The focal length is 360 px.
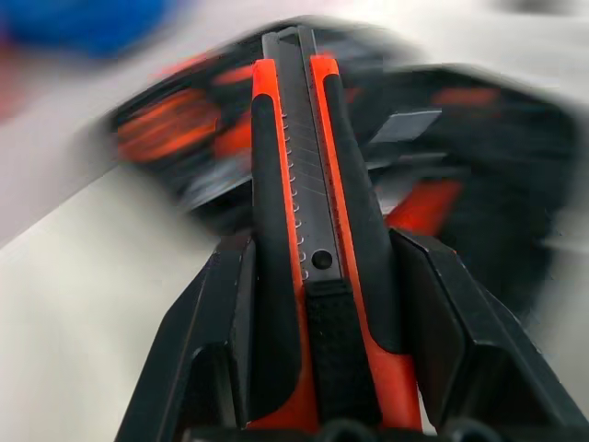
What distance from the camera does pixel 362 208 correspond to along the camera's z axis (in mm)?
93

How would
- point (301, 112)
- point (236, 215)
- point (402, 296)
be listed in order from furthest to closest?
1. point (236, 215)
2. point (301, 112)
3. point (402, 296)

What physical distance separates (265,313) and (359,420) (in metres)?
0.028

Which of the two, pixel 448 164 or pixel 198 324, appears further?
pixel 448 164

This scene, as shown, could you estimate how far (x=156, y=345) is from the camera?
60 mm

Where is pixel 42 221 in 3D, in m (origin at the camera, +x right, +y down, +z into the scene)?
(-0.157, -0.001, 0.223)

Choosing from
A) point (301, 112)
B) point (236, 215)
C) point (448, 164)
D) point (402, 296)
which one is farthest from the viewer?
point (448, 164)

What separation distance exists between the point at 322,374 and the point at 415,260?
0.099 feet

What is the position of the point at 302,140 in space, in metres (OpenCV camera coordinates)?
(0.002, -0.025, 0.111)

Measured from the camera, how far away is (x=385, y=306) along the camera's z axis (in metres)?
0.078

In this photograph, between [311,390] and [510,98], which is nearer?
[311,390]

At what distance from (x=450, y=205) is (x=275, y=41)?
0.136 m

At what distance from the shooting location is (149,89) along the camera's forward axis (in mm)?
257

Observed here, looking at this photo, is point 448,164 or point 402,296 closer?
point 402,296

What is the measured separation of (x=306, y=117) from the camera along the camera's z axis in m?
0.116

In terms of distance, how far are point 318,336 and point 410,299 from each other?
0.069 ft

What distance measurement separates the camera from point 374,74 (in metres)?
0.291

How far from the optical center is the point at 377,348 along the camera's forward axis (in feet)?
0.240

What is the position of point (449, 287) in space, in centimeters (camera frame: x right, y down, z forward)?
(2.8, 1.2, 6.5)

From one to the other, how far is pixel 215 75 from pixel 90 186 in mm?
119

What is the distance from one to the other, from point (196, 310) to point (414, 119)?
238 mm

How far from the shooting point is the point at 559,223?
0.667 ft

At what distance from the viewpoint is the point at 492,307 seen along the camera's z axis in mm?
62
